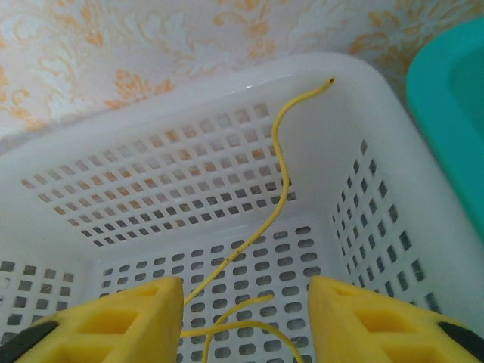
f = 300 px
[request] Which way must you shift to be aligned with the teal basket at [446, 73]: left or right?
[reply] right
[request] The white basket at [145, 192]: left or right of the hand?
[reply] left
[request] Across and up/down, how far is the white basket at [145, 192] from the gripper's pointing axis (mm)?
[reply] left 67 mm and down 23 mm
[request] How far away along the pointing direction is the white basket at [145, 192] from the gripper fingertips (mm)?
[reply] 106 mm
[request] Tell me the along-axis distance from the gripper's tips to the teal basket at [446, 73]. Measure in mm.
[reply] 41 mm
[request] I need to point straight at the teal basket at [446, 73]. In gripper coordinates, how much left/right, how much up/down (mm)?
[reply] right 71 mm and up 61 mm
